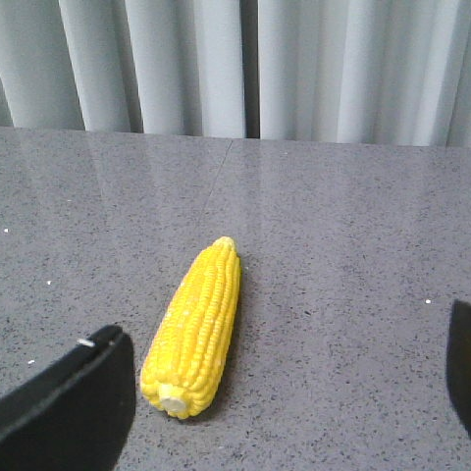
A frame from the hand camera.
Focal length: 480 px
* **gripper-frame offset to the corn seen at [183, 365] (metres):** left 0.07, down 0.12, forward 0.15
